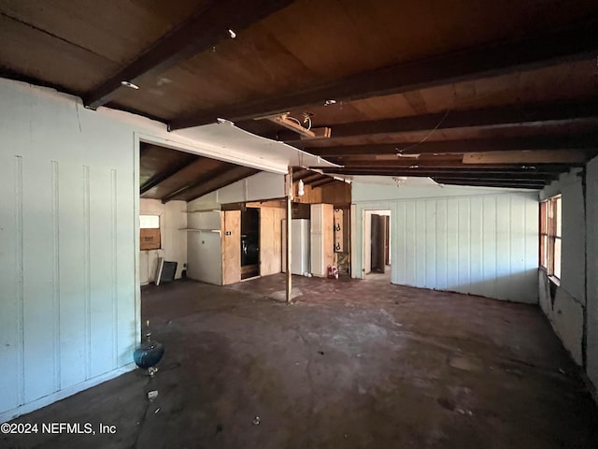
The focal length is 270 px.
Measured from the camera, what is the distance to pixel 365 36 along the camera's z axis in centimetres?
129

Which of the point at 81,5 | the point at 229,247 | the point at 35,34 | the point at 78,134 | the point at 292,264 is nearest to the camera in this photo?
the point at 81,5

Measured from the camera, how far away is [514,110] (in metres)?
1.83

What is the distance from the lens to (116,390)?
2482 millimetres

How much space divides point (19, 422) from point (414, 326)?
427 cm

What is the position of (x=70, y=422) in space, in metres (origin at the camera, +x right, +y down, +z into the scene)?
(-1.75, 1.52, 2.09)

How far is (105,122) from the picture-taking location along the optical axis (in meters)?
2.59

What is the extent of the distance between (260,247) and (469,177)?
209 inches

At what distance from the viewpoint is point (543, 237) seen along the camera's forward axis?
4812mm

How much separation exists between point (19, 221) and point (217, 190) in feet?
15.9

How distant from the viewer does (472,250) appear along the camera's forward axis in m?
5.59

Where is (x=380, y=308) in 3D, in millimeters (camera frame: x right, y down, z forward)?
(1461, 1495, 4863)

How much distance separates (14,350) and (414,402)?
321 cm

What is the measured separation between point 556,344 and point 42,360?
17.8ft

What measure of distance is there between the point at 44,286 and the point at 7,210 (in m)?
0.66

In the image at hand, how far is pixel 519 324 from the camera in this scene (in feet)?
13.3

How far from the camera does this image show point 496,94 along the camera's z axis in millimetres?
1712

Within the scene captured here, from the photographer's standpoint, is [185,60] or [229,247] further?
[229,247]

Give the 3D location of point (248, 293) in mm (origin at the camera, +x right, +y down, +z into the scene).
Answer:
(-1127, 1520, 6023)

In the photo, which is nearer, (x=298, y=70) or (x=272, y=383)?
(x=298, y=70)

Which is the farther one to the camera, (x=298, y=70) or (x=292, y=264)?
(x=292, y=264)

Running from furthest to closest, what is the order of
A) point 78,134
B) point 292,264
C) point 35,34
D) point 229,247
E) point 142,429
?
point 292,264 > point 229,247 > point 78,134 > point 142,429 > point 35,34

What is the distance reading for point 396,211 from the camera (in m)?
6.64
